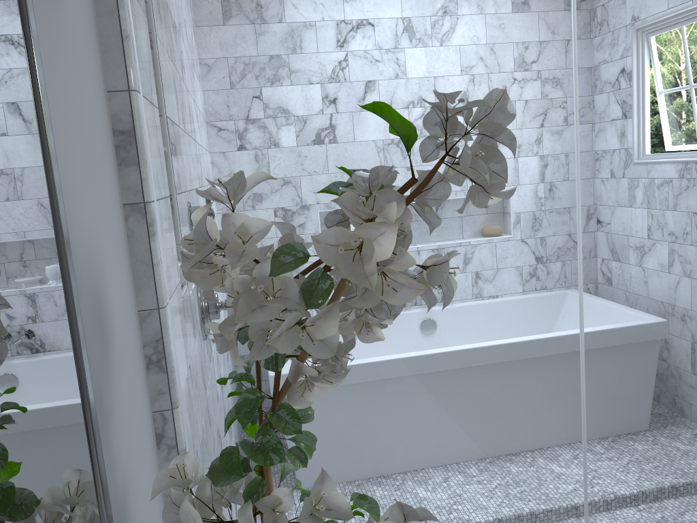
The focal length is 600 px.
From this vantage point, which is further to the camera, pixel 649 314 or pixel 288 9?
pixel 288 9

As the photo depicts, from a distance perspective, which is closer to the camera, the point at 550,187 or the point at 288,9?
the point at 550,187

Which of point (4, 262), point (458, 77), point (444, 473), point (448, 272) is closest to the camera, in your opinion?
point (4, 262)

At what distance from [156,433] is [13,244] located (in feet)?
2.08

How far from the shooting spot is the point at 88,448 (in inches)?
19.4

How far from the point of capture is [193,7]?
5846 mm

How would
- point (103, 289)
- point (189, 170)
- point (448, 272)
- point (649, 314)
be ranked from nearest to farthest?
point (448, 272) → point (103, 289) → point (649, 314) → point (189, 170)

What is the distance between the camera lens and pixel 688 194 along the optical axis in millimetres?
4238

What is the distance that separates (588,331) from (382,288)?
12.3 feet

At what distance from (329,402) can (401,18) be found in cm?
360

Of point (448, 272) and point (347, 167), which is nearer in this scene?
point (448, 272)

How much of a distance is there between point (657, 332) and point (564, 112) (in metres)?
2.22

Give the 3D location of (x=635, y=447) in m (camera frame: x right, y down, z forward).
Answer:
(1.69, 1.09, 3.55)

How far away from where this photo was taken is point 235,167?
222 inches

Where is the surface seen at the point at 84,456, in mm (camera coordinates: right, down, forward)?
(-210, 155, 480)

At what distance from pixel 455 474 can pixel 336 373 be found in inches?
131

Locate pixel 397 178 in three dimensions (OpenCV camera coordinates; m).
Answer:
(0.44, -0.73, 5.35)

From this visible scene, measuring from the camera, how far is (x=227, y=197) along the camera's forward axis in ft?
1.79

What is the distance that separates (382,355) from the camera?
4.86m

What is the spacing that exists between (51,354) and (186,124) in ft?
14.7

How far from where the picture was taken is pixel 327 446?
414 centimetres

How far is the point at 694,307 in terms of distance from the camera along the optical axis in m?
3.93

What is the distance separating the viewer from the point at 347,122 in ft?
18.3
